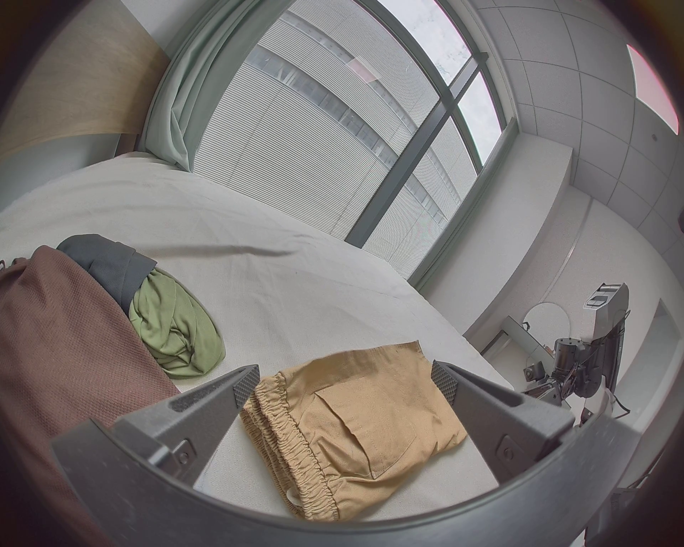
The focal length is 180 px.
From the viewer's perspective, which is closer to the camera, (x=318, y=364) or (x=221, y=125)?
(x=318, y=364)

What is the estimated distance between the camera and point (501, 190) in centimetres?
159.3

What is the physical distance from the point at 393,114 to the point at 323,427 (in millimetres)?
1705

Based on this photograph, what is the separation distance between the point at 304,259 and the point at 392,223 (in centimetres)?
123.0

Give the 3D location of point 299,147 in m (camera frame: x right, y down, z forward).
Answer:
(-0.252, -0.762, 0.961)

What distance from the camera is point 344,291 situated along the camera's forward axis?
58.2 centimetres

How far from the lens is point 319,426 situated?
151mm

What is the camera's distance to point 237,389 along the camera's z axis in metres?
0.07

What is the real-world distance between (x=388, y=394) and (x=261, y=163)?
3.877ft

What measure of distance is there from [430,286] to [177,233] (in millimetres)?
2274

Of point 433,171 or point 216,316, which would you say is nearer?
point 216,316

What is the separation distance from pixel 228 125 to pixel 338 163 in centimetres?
72.0

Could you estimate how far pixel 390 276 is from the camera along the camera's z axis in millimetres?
1206

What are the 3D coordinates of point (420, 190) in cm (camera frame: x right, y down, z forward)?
(71.8, -76.7, 152.6)

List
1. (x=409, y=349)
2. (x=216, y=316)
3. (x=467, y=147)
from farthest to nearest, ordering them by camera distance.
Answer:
(x=467, y=147)
(x=409, y=349)
(x=216, y=316)

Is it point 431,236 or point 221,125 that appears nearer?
point 221,125

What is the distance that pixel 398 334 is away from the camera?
1.735ft

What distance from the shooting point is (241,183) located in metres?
0.91

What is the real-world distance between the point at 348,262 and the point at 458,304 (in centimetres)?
161.0

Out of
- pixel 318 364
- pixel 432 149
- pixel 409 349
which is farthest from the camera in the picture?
pixel 432 149

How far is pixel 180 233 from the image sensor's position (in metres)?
0.31

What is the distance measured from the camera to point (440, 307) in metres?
1.95

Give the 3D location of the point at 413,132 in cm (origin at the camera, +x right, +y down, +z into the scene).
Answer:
(59.5, -118.2, 124.9)
